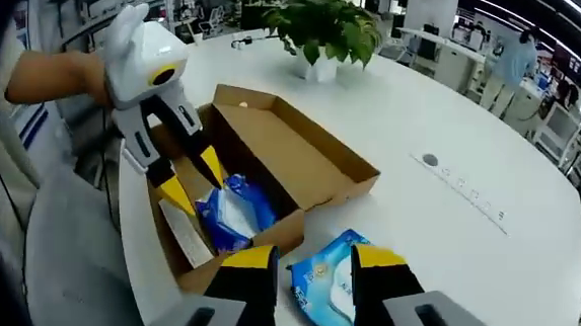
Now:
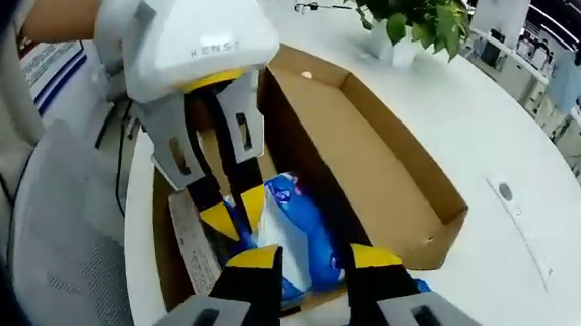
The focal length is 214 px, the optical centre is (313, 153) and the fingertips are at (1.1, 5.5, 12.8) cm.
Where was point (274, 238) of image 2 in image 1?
[233, 214]
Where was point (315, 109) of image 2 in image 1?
[250, 128]
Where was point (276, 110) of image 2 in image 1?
[223, 135]
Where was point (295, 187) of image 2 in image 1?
[244, 182]
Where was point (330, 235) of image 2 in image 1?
[271, 205]
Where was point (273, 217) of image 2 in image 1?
[231, 201]
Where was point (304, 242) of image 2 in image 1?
[254, 213]
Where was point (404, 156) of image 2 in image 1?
[323, 148]
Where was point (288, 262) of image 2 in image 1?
[245, 228]
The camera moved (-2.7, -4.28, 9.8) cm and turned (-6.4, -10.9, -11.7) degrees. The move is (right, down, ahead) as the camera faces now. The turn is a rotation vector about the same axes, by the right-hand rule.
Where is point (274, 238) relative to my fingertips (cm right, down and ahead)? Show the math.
Same point in image 1: (233, 214)
Lens distortion: small
With the camera's turn undone = (233, 214) rotated by (6.4, 10.9, 11.7) degrees = (270, 174)
Parallax in y = 174 - 238 = -64 px
Pixels from centre = 174 - 153 = 21 px
Depth = (focal length * move down - pixels from centre * move ahead) / parallax = (214 * (-4.28) - 21 * 9.8) / (-64) = (-915.92 - 205.8) / (-64) = -1121.72 / (-64) = 17.5 cm
Right of the camera ≈ -3.4 cm
Down from the camera ≈ 7.5 cm
Offset = (right, down, depth) - fingertips = (-3.4, 7.5, 17.5) - (1.1, 5.5, 12.8) = (-4.5, 2.0, 4.7) cm
Between the fingers? no
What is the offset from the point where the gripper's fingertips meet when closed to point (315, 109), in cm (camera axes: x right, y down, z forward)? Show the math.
Same point in image 1: (250, 128)
Lens distortion: too large to triangulate
Depth by eye ≈ 25.5 cm
Right of the camera = (x - centre x) * depth / focal length = (315 - 313) * 25.5 / 214 = 0.2 cm
Down from the camera = (y - centre y) * depth / focal length = (109 - 153) * 25.5 / 214 = -5.2 cm
Offset = (right, down, depth) - fingertips = (0.2, -5.2, 25.5) - (1.1, 5.5, 12.8) = (-0.9, -10.7, 12.7) cm
Between the fingers? no
